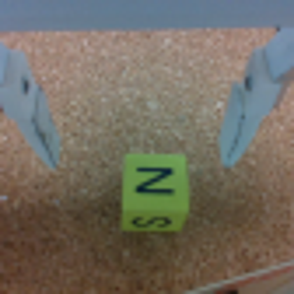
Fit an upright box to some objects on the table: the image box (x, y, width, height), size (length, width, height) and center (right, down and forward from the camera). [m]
1. yellow-green letter cube: [122, 154, 67, 77], [0.034, 0.034, 0.035], [0.003, 0.028, 0.209] m

